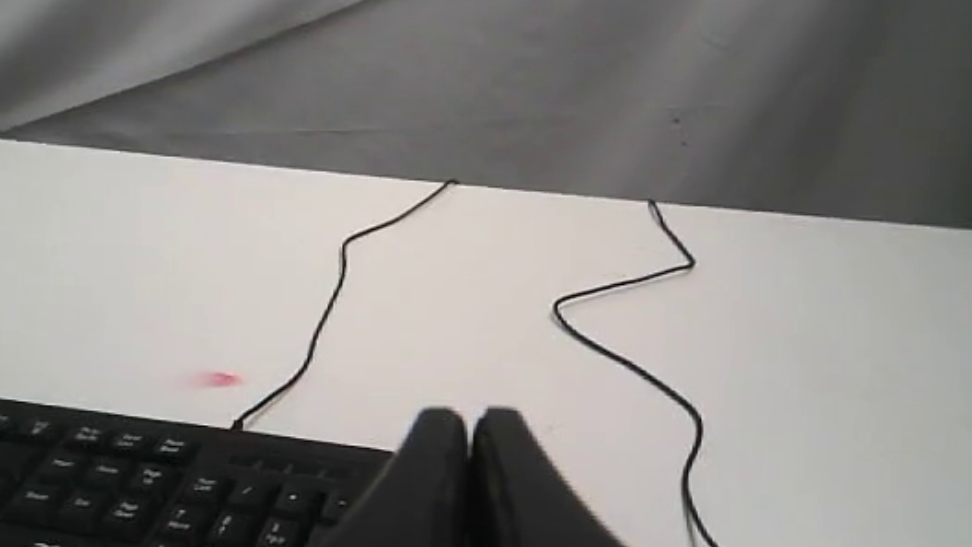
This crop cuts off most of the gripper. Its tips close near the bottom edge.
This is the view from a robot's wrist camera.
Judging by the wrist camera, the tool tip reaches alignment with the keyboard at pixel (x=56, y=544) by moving down.
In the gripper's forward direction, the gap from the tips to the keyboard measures 187 millimetres.
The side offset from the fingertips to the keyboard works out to 151 millimetres left.
